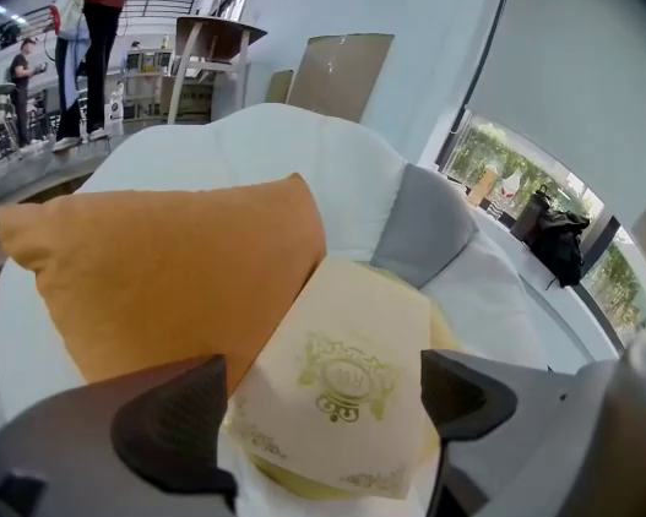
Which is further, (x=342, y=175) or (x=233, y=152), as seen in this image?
(x=342, y=175)

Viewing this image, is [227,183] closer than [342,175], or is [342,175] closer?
[227,183]

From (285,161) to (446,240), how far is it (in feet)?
1.293

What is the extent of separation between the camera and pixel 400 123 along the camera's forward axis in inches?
26.68

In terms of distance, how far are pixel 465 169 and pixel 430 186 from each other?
71.5cm

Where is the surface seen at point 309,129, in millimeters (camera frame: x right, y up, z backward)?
(-32, 295, -377)

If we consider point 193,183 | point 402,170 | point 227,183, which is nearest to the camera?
point 193,183

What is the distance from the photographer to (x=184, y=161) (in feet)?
0.804

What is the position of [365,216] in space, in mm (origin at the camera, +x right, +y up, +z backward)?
(96, 96, -407)

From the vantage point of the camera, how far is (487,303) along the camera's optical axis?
0.933ft

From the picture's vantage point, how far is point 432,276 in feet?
1.265

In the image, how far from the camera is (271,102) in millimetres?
1119

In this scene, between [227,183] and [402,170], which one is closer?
[227,183]

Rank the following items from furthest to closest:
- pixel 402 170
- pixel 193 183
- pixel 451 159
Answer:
pixel 451 159, pixel 402 170, pixel 193 183

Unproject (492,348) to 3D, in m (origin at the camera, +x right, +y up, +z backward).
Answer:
(0.303, -0.159, -0.238)

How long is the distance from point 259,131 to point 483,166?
1.083 meters

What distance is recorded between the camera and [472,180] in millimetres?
797

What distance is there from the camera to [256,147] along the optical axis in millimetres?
318

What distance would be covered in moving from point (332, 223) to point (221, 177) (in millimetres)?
228

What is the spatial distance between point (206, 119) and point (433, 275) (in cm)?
259.3

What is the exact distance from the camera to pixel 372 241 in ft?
1.374

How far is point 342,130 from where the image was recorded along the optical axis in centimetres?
40.7

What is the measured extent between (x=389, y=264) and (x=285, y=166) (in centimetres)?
30.6
